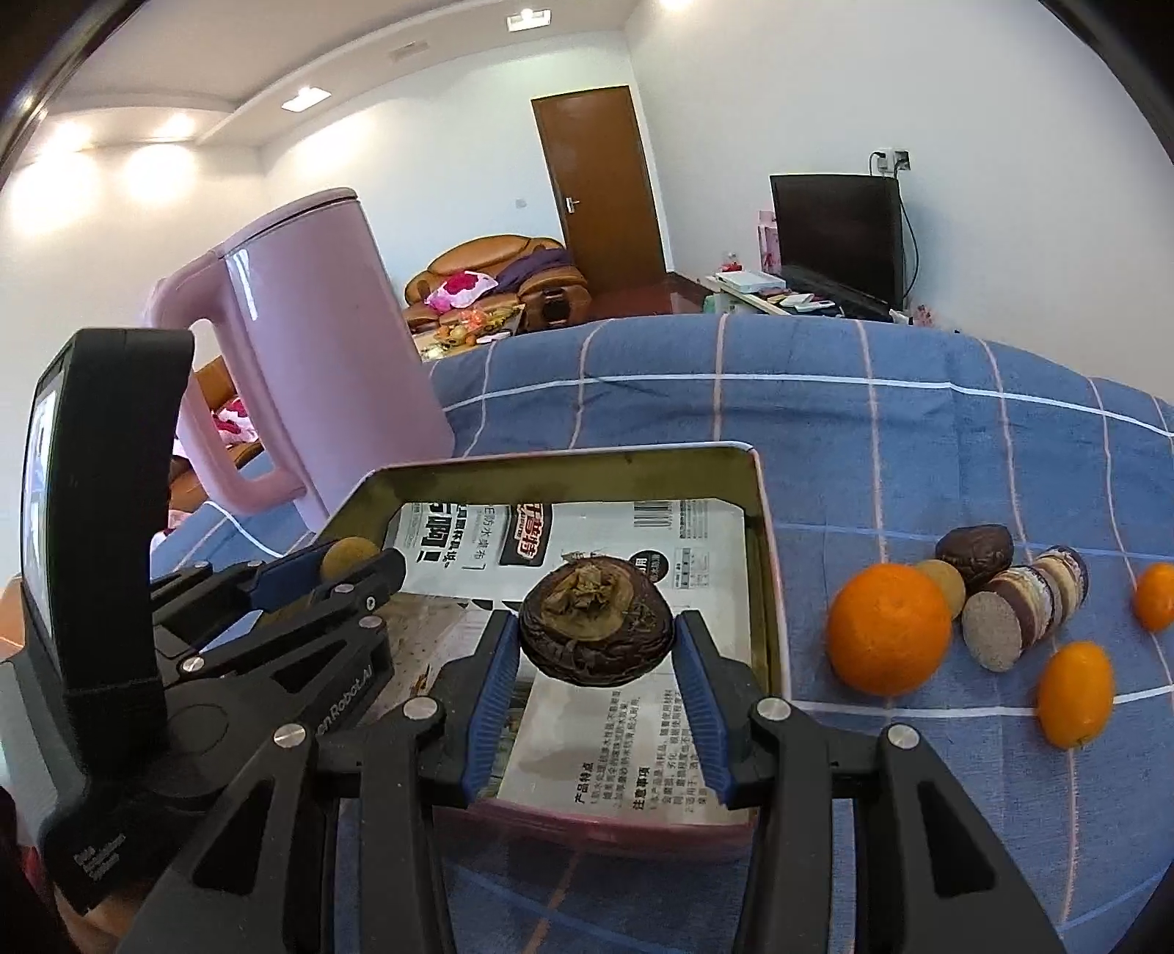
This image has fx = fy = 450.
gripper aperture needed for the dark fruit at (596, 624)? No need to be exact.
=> 4 cm
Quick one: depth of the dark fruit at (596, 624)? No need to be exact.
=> 11 cm
